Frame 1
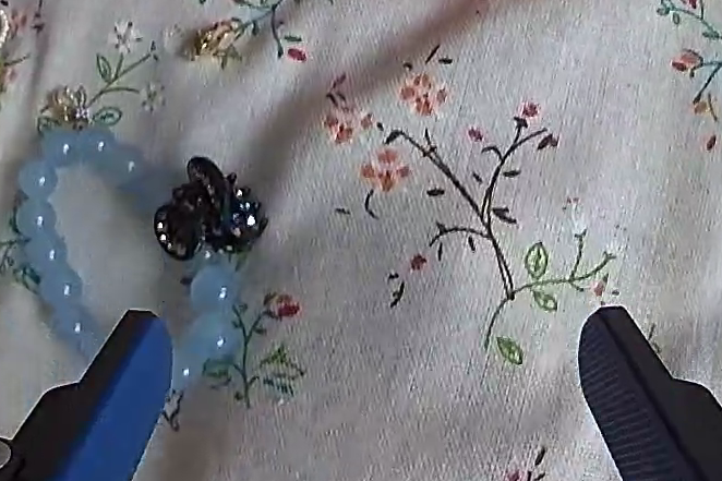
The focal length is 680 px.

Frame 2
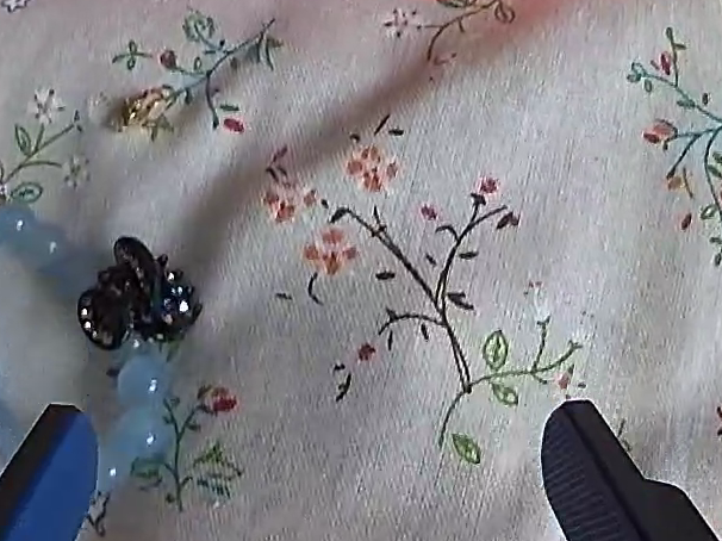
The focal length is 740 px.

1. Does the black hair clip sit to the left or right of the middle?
Left.
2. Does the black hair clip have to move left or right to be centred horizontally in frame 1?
Right.
